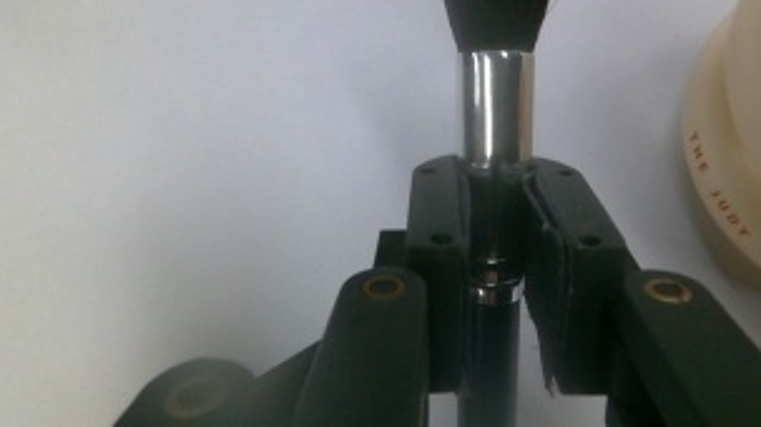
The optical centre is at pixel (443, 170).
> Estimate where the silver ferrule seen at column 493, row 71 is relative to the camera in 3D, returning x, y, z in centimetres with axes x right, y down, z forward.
0.8, -1.5, 8.3
